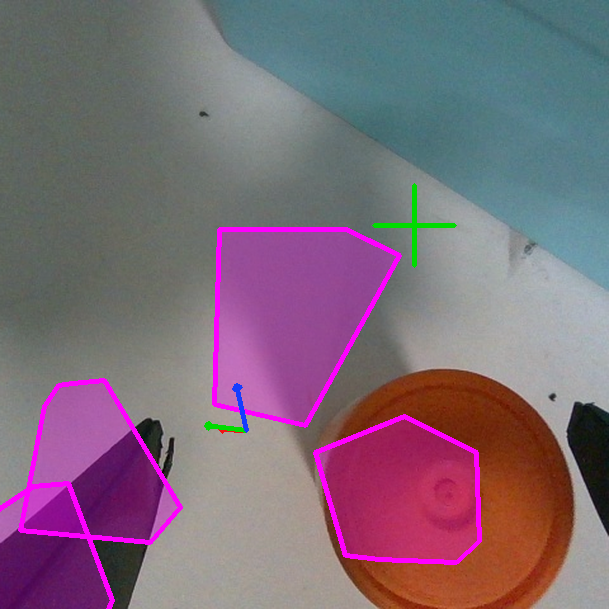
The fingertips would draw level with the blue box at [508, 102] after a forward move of 2.5 inches.
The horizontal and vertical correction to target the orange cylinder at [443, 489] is 0.7 inches to the right and 0.1 inches down.
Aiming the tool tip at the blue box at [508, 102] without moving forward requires 1.7 inches to the right and 2.0 inches up.
